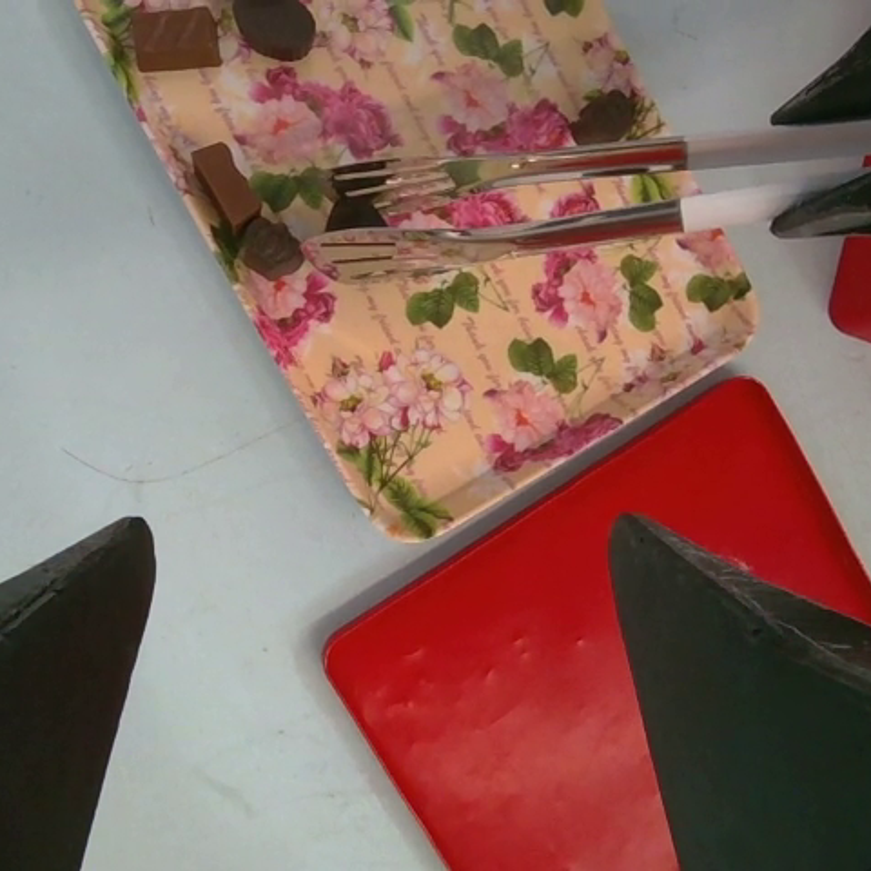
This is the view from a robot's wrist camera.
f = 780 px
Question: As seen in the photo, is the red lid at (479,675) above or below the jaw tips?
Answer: below

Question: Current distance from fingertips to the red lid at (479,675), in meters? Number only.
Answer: 0.232

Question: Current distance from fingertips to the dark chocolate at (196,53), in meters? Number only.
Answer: 0.275

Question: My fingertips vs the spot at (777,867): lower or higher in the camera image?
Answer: higher

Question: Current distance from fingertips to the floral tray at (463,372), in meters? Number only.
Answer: 0.218

